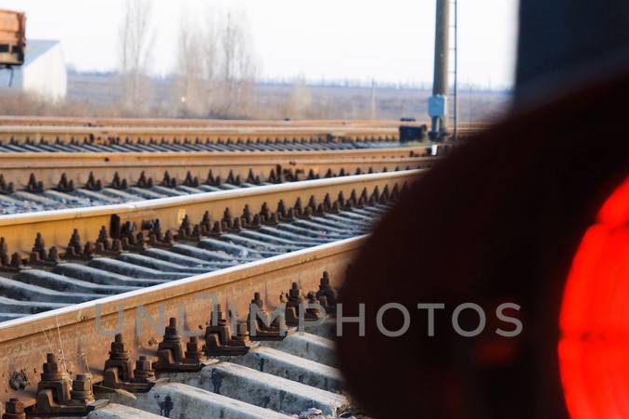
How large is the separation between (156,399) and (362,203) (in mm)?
8650

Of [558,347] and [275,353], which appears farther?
[275,353]

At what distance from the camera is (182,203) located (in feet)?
35.5

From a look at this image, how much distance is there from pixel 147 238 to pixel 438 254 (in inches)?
352

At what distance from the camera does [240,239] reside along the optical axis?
10.7m

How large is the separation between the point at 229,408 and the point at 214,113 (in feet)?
175

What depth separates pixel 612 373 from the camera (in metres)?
0.96

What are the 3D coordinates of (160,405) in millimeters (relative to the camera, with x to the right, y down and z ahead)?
(-577, 731, 5946)

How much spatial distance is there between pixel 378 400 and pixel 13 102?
148 ft

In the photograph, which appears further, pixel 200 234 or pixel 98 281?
pixel 200 234

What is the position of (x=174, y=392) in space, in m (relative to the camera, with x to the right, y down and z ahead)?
(-0.52, 0.68, 5.97)

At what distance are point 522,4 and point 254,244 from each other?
9637mm

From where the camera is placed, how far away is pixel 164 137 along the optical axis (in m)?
22.5

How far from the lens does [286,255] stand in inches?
334

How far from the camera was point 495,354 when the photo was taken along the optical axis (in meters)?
1.03

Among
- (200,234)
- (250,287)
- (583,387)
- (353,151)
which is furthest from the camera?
(353,151)

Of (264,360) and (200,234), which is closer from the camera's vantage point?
(264,360)

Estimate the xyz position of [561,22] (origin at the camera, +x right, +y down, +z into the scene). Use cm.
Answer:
(14, -11, 95)

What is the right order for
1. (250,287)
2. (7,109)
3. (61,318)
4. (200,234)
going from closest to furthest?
1. (61,318)
2. (250,287)
3. (200,234)
4. (7,109)

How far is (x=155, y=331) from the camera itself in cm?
682

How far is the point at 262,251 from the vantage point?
1020 cm

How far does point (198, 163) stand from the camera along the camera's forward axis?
17.1 metres

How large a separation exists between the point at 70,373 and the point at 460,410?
4953 millimetres
